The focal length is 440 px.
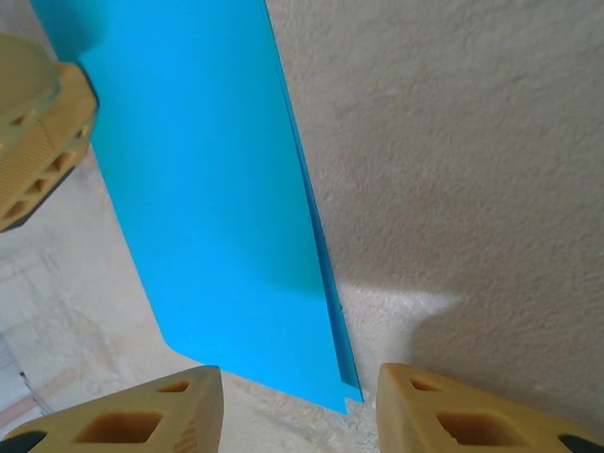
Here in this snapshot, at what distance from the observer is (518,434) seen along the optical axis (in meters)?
0.065

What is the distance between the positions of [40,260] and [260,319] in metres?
0.215

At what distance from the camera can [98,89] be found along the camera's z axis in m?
0.136

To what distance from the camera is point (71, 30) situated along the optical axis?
0.433 feet

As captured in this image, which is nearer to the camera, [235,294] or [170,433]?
[170,433]

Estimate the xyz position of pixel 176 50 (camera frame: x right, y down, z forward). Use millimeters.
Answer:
(-30, -42, 103)

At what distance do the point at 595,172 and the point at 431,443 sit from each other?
4.4cm

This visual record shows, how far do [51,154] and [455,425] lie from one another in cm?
13.7

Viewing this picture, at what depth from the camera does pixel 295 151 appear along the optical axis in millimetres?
91

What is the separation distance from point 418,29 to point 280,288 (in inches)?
2.82

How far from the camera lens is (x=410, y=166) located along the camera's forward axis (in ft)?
0.248

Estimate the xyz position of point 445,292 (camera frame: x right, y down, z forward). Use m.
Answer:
(0.027, 0.012, 0.081)

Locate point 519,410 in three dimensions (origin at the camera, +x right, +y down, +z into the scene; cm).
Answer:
(3.6, 3.0, 7.1)

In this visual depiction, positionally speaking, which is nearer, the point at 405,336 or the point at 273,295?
the point at 405,336

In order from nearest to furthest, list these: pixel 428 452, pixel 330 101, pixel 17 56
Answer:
1. pixel 428 452
2. pixel 330 101
3. pixel 17 56

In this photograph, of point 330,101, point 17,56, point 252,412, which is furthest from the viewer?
point 252,412

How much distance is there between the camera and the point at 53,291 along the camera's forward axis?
28.6 centimetres

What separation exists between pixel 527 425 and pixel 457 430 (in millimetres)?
11

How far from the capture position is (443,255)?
79mm

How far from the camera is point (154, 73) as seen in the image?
11.3 centimetres

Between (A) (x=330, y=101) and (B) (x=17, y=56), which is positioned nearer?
(A) (x=330, y=101)

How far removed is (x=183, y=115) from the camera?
11.2 cm

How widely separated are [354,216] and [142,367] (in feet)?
0.599
